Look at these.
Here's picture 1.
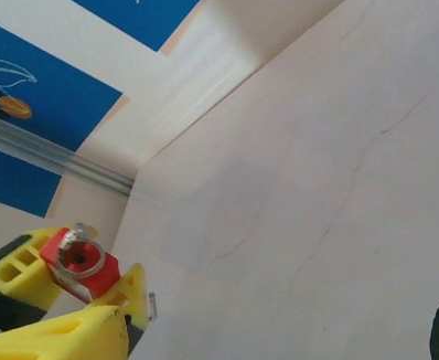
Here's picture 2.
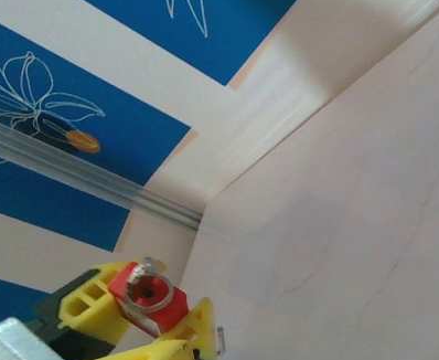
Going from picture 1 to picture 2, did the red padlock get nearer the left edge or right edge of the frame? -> right edge
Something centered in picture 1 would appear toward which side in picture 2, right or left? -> right
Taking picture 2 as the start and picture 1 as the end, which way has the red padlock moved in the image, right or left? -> left
